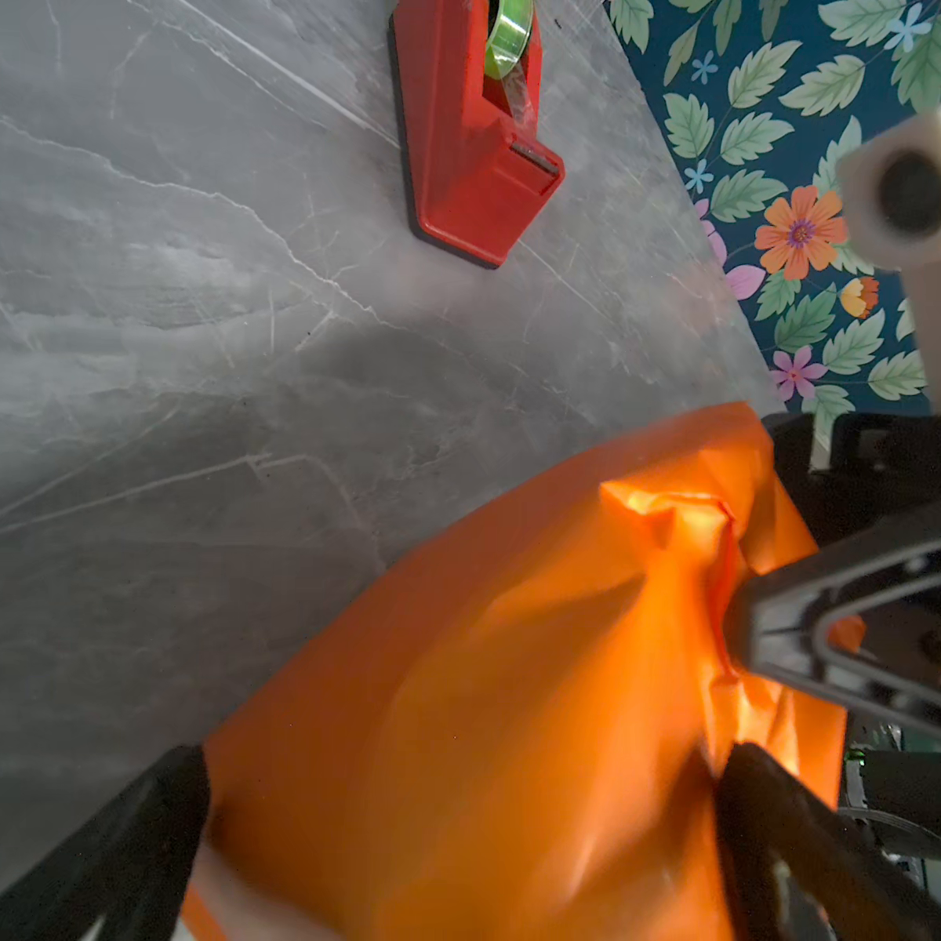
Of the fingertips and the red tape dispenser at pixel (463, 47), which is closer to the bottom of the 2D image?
the fingertips
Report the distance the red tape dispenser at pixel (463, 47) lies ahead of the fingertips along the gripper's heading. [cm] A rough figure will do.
26
